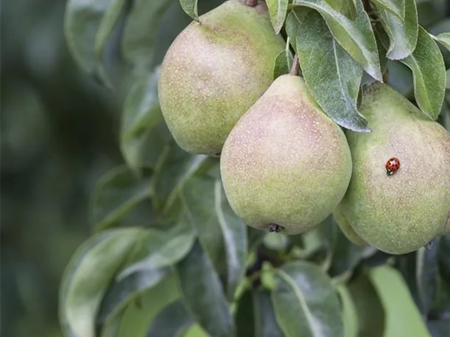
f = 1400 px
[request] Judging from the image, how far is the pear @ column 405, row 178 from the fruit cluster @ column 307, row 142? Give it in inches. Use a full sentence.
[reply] The Euclidean distance from the pear @ column 405, row 178 to the fruit cluster @ column 307, row 142 measures 2.2 in.
